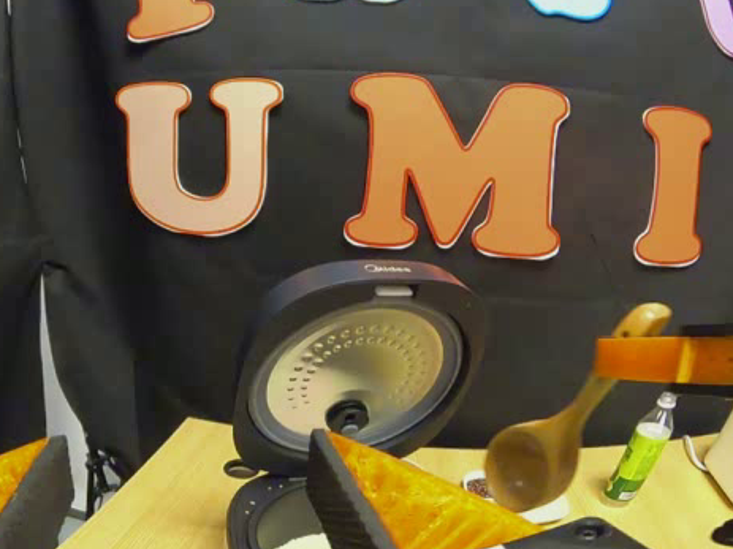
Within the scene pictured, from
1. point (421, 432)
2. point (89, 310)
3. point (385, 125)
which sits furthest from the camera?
point (89, 310)

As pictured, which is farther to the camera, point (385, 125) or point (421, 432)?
point (385, 125)

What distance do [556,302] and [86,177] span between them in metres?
0.956

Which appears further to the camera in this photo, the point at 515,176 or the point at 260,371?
the point at 515,176

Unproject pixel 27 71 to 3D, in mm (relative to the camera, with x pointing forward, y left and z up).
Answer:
(799, 678, 489)

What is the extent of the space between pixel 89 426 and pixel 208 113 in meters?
0.880

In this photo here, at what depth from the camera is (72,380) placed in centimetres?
99.9

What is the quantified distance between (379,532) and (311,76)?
83.5 centimetres

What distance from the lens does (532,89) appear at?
792 mm

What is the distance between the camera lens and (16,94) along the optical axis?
81.2 cm

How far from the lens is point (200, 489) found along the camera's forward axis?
674mm

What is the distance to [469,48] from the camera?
0.788 meters

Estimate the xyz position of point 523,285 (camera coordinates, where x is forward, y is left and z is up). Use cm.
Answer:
(86.1, -27.8, -2.6)

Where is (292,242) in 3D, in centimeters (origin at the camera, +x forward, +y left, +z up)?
(87.8, 13.0, 6.3)

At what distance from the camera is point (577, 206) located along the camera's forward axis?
2.730 feet

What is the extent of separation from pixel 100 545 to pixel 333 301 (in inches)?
18.77

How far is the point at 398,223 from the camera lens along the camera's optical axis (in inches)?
33.44

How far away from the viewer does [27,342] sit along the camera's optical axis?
2.955ft

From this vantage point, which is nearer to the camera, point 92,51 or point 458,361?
point 458,361

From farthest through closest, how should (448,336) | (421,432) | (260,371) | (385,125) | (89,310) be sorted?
1. (89,310)
2. (385,125)
3. (421,432)
4. (448,336)
5. (260,371)

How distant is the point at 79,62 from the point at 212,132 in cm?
37.1

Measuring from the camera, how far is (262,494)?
454 millimetres

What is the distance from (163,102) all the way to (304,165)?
0.996 feet
